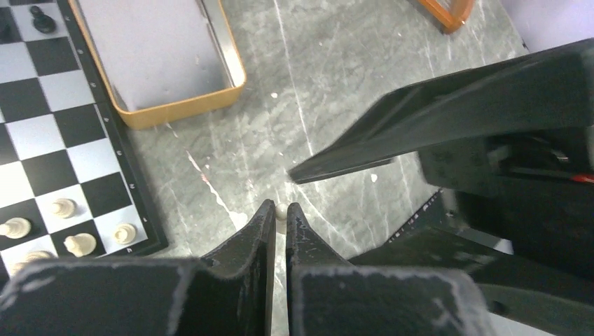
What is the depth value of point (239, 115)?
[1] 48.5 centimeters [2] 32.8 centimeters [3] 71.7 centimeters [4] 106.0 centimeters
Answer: 2
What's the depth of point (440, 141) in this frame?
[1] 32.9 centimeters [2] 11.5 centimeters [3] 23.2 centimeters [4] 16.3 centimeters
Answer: 2
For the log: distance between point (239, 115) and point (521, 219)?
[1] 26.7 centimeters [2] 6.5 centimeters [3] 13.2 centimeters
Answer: 1
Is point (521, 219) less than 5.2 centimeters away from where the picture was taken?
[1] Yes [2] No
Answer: 2
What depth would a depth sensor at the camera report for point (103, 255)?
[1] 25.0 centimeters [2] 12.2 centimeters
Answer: 1
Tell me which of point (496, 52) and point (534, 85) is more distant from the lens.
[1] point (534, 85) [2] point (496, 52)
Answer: 2
